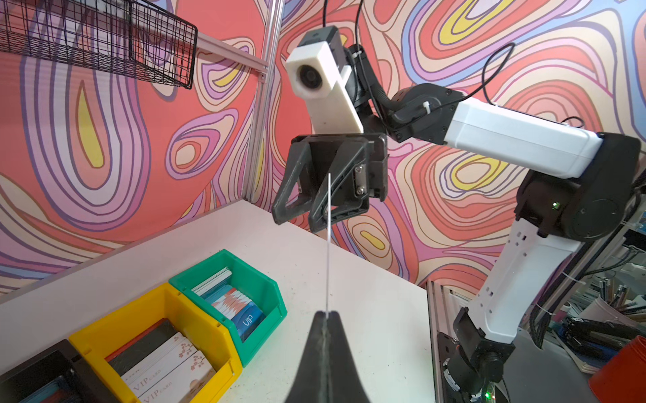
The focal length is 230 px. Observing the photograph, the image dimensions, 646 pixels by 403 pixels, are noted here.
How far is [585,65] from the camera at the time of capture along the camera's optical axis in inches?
19.47

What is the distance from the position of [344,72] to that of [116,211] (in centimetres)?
59.1

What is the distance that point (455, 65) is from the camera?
1.912ft

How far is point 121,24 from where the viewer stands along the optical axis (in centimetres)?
38.9

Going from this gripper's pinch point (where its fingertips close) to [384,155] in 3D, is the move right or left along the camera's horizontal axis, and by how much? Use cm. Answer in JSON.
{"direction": "right", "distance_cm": 6.0}

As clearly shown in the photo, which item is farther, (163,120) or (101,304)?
(163,120)

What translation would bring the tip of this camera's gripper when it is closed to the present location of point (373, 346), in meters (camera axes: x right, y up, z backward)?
(0.103, -0.241, -0.379)

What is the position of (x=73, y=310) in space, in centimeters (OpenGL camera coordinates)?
(-42.2, -17.7, -37.9)

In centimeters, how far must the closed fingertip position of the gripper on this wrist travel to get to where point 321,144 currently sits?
16.4

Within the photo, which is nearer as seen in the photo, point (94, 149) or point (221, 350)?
point (221, 350)

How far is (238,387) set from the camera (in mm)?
349

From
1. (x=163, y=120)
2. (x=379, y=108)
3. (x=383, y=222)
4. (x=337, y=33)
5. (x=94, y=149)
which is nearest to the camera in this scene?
(x=337, y=33)

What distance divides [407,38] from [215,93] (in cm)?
55.1

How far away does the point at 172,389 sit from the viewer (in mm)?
312

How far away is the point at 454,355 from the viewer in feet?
1.48

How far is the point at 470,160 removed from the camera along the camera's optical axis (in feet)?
2.01

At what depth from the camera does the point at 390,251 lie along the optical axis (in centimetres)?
76.8

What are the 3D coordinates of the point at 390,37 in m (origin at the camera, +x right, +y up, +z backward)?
(0.181, 0.417, -0.623)

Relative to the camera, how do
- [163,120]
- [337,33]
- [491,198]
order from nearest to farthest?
1. [337,33]
2. [163,120]
3. [491,198]

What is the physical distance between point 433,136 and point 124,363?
0.52 m

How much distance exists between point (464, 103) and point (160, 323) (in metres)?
0.56

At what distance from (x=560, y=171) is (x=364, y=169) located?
0.28m

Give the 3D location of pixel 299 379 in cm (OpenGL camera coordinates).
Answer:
(-0.7, -4.7, -6.2)

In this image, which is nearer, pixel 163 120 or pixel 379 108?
pixel 379 108

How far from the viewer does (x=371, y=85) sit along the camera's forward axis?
10.98 inches

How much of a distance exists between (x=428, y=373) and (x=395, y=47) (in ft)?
2.44

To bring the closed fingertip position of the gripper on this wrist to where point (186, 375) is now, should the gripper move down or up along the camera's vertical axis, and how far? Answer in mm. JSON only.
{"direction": "down", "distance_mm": 193}
